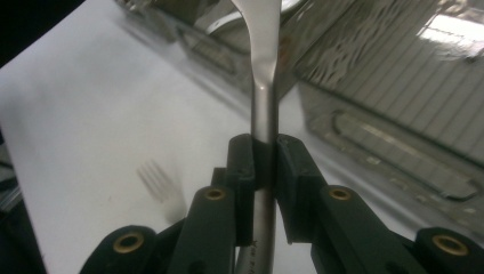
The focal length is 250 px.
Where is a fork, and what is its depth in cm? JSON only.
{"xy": [159, 186], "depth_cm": 24.4}
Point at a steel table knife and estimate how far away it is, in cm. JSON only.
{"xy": [264, 114], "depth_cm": 8.4}
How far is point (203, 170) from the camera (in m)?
0.24
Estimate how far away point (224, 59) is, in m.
0.22
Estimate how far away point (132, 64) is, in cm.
34.6
